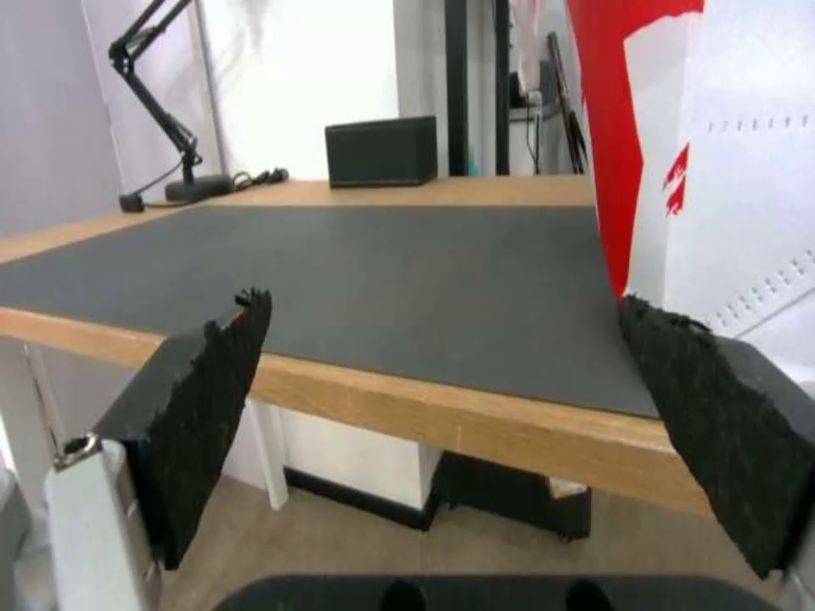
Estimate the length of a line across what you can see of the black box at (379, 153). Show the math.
Actual span ≈ 22.4 cm
Endpoints: (328, 158), (436, 149)
Span in the image = sqrt((436 - 328)^2 + (158 - 149)^2) = 108 px
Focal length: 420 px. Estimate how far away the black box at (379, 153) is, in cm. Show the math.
Distance from the camera = focal length * actual span / span in the image = 420 * 22.4 / 108 = 87.1 cm
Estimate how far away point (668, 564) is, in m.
1.058
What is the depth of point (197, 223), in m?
0.689
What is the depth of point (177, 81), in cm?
110.9
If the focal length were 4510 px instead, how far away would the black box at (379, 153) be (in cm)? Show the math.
Distance from the camera = focal length * actual span / span in the image = 4510 * 22.4 / 108 = 935.4 cm
